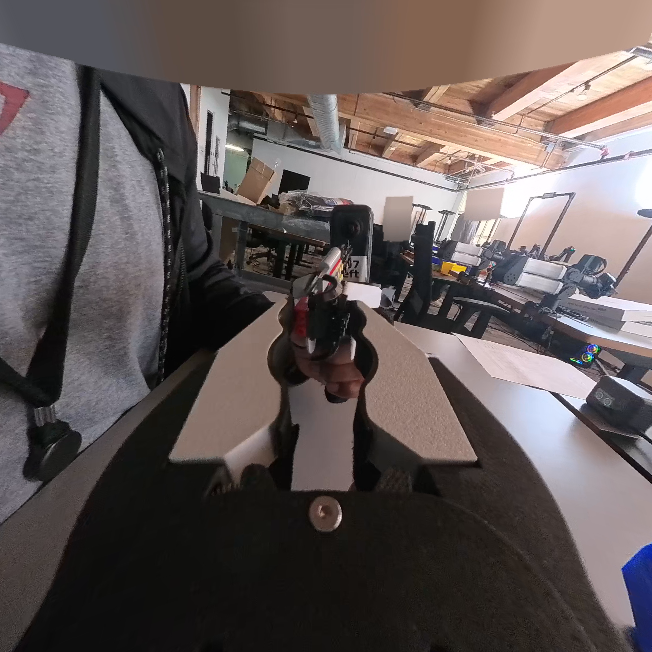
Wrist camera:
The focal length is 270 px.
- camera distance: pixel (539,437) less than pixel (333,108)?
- Yes.
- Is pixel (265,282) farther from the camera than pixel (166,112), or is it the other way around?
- Pixel (265,282).
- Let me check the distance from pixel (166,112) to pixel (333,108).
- 5.36 meters.
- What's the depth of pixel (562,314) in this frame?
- 1.24 meters.
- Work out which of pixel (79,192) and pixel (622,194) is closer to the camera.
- Pixel (79,192).
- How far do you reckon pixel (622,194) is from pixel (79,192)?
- 5.93 meters.
